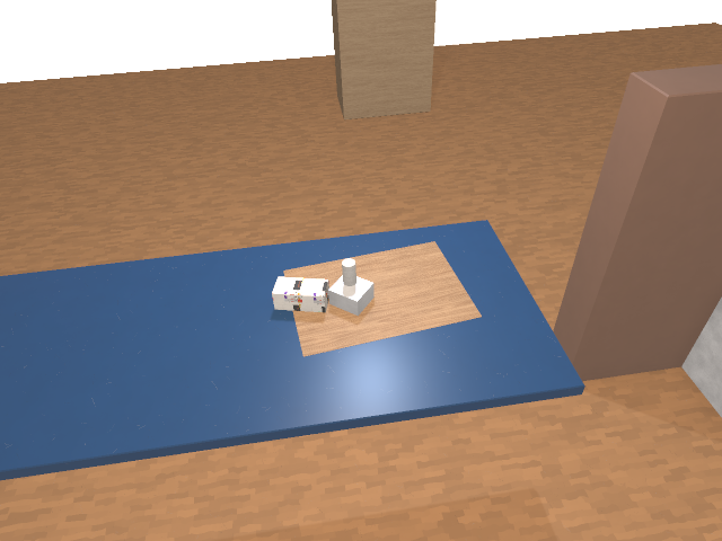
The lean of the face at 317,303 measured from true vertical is 0 degrees.
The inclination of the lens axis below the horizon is 40 degrees.
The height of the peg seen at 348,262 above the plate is 5.6cm.
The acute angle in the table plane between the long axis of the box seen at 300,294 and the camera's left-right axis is 7 degrees.
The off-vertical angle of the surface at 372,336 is 90 degrees.
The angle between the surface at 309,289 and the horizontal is 0 degrees.
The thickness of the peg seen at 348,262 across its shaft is 3.0cm.
